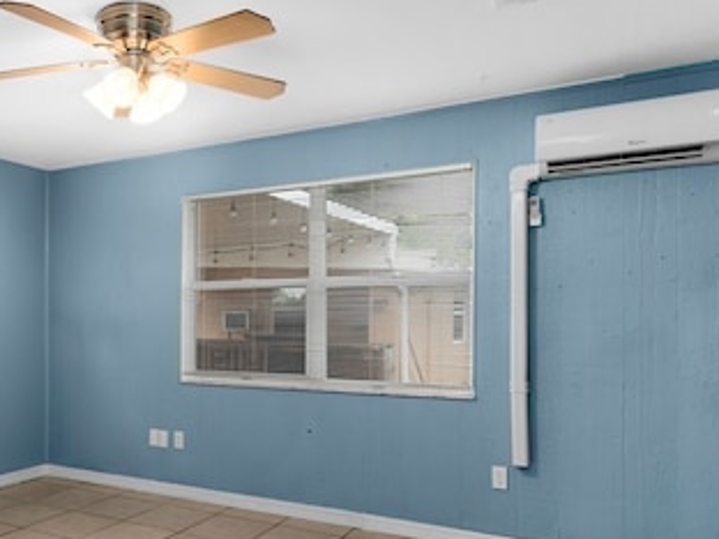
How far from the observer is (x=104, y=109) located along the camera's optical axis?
2453 millimetres

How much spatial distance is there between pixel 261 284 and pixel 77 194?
172 centimetres

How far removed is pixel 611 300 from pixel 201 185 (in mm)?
2580

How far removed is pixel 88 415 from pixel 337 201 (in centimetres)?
245

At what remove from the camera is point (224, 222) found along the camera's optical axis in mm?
4607

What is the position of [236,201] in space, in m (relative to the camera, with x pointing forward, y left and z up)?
(4.57, 0.87, 0.46)

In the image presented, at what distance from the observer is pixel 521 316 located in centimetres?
371

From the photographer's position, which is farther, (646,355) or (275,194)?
(275,194)

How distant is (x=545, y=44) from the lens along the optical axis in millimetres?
3234

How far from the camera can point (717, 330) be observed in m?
3.52

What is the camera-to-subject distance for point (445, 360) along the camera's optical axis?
3962mm

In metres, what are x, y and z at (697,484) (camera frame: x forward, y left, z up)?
(3.50, -1.53, -1.03)

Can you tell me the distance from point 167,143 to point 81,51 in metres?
1.61

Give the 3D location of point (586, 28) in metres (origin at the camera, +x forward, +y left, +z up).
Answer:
(3.10, -0.88, 0.97)

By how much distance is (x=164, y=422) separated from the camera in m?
4.50

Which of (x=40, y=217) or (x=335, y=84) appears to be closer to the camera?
(x=335, y=84)

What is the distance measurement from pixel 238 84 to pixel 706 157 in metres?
2.16

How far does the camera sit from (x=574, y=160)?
3.59 metres

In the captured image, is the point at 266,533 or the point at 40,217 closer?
the point at 266,533

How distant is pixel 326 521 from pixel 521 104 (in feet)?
8.60

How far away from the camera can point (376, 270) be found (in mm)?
4146
